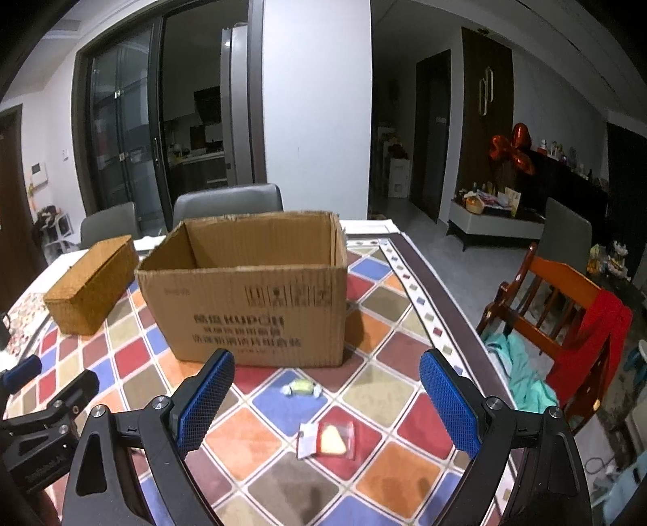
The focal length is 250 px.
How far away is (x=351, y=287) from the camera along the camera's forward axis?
0.438m

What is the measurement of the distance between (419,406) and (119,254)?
2.021ft

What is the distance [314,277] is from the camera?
0.215m

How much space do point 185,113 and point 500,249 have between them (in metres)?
4.324

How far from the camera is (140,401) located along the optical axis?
22.7 centimetres

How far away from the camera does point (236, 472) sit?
0.590ft

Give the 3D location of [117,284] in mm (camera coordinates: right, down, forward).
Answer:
(-450, 13, 396)

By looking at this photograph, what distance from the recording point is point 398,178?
10.498ft

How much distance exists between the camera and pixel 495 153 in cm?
175.4

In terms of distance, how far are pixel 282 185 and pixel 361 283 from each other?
3.515 feet

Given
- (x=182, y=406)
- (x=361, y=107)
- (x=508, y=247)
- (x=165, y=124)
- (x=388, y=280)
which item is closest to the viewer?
(x=182, y=406)

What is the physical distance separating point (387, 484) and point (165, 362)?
319 millimetres

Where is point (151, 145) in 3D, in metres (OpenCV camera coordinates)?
(-1.130, -0.853, 1.129)

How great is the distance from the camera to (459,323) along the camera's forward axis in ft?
1.147

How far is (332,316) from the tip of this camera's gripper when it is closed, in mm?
112

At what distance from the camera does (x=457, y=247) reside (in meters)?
2.140

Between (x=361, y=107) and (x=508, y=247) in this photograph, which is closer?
(x=361, y=107)

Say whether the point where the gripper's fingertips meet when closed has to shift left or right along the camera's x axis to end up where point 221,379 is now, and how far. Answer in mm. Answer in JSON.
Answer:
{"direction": "left", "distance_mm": 46}

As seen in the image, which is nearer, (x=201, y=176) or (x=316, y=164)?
(x=316, y=164)

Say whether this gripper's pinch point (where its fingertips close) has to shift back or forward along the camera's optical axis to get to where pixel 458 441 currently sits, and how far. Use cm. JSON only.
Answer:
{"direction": "back", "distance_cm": 6.4}

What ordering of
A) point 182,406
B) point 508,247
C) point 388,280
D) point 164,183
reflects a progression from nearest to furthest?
point 182,406
point 388,280
point 164,183
point 508,247

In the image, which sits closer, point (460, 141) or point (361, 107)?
point (361, 107)

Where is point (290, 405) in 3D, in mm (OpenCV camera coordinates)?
(-42, 142, 252)

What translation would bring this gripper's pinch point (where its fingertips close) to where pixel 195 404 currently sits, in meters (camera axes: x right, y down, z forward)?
(-0.047, 0.007, -0.059)

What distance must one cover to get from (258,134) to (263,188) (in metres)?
0.704

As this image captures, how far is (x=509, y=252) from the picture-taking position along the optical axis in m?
2.118

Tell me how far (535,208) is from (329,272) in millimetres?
3105
